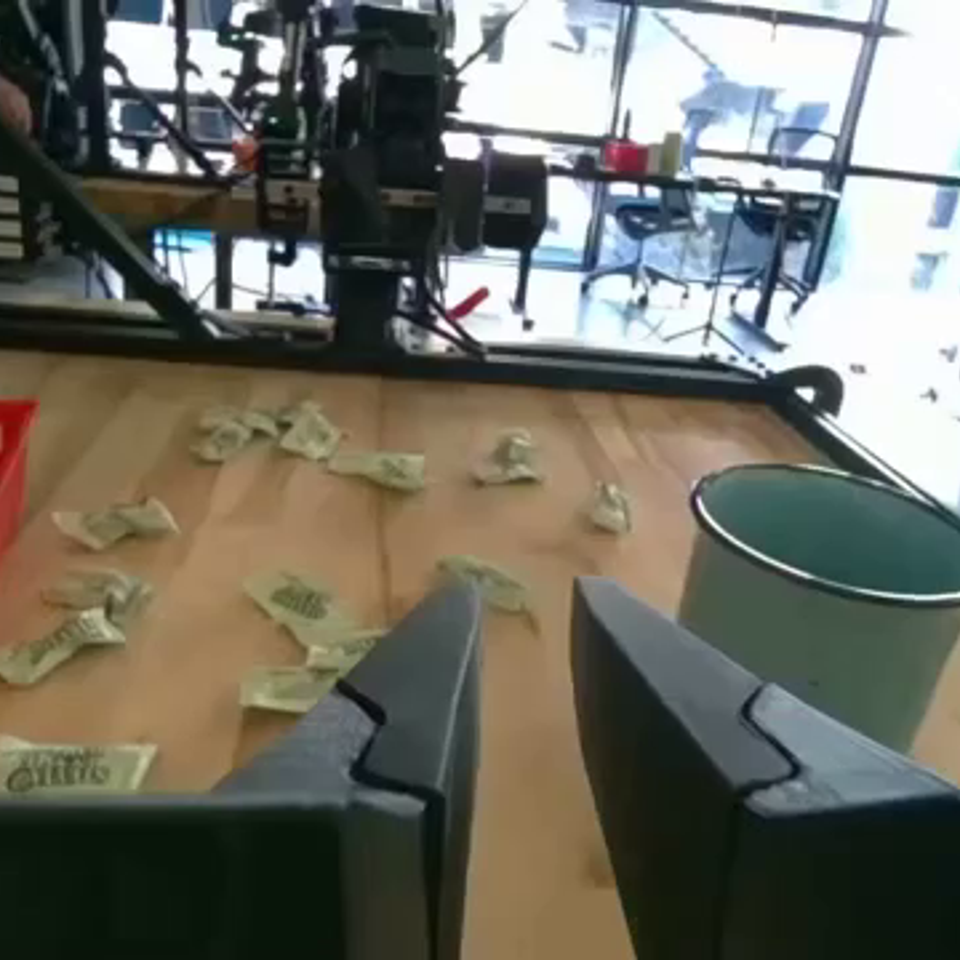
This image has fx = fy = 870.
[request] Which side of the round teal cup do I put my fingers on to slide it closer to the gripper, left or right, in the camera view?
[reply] right
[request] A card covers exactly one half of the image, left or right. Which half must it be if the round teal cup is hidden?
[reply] right
